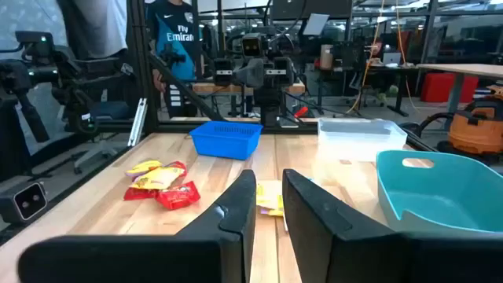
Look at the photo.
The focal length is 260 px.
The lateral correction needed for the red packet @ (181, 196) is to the left.
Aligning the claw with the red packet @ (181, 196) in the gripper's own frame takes 12.6 centimetres left and 18.0 centimetres down.
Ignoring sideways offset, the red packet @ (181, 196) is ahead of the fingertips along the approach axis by 26.7 centimetres.
